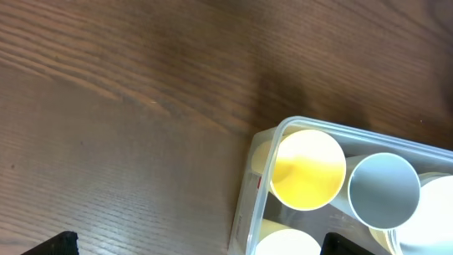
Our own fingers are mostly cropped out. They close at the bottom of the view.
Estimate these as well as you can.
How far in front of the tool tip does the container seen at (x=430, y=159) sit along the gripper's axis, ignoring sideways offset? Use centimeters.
Looks like 17.0 centimeters.
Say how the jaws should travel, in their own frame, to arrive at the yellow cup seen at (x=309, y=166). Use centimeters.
The hand-frame displacement from the fingertips to the yellow cup seen at (x=309, y=166) is 12.7 centimeters to the right, 7.7 centimeters down and 19.4 centimeters forward.
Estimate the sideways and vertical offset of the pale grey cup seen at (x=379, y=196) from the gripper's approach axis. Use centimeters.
It's 20.1 centimeters to the right and 10.3 centimeters down in the gripper's frame.
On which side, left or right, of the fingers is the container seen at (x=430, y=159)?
Right, no doubt.
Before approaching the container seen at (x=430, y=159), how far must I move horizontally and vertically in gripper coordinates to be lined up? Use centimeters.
Aligning the claw with the container seen at (x=430, y=159) in the gripper's frame takes 23.7 centimeters to the right and 5.5 centimeters down.
